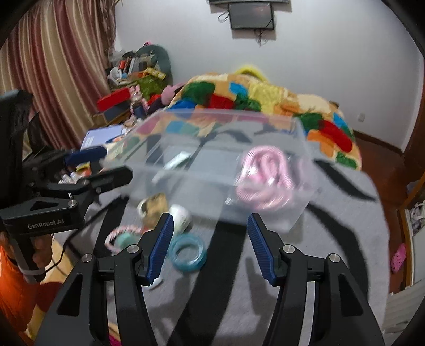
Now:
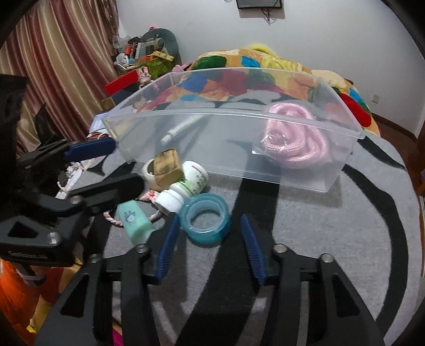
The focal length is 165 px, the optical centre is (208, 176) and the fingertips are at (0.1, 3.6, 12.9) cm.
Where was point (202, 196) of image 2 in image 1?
[185, 234]
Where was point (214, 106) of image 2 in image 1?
[199, 144]
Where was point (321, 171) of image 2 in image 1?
[285, 213]
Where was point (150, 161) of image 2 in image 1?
[142, 202]
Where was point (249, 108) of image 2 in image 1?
[230, 147]
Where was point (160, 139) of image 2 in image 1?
[151, 180]
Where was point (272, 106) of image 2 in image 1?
[250, 151]
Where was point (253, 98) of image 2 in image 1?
[237, 129]
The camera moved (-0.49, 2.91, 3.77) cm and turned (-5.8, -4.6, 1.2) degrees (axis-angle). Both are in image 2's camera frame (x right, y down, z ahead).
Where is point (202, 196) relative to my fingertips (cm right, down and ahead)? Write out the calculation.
Same point in image 1: (185, 234)
Lens distortion: too large to triangulate
Depth by eye ≈ 13.2 cm
Right of the camera = (x - centre x) * depth / focal length = (202 - 208) * 13.2 / 165 = -0.5 cm
Down from the camera = (y - centre y) * depth / focal length = (196 - 176) * 13.2 / 165 = 1.6 cm
Offset = (right, down, depth) - fingertips = (-0.5, 1.6, 13.2) - (0.1, 3.6, 12.9) = (-0.6, -2.0, 0.3) cm
Between the fingers? no
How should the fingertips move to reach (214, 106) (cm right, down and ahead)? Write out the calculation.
Same point in image 1: (199, 144)
Lens distortion: too large to triangulate
Depth by eye ≈ 28.0 cm
Right of the camera ≈ 1.0 cm
Down from the camera ≈ -12.7 cm
Offset = (right, down, depth) - fingertips = (1.0, -12.7, 28.0) - (0.1, 3.6, 12.9) = (0.9, -16.3, 15.1) cm
Between the fingers? no
